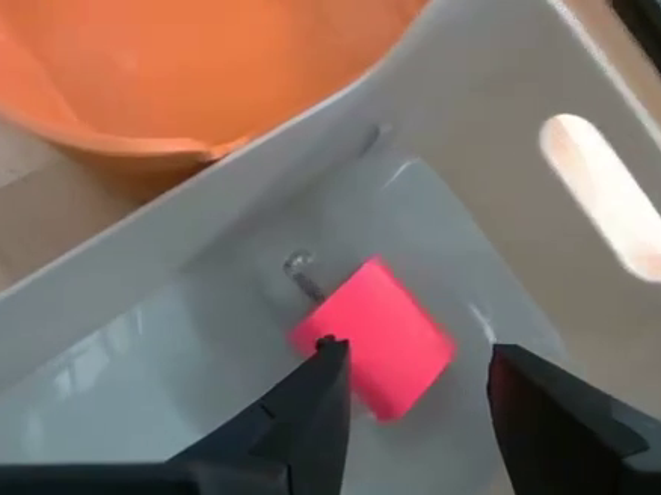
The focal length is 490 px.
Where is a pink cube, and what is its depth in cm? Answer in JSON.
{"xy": [373, 358], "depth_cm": 13.6}
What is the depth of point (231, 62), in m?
0.179
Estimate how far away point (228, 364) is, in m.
0.158
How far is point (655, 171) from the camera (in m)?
0.122
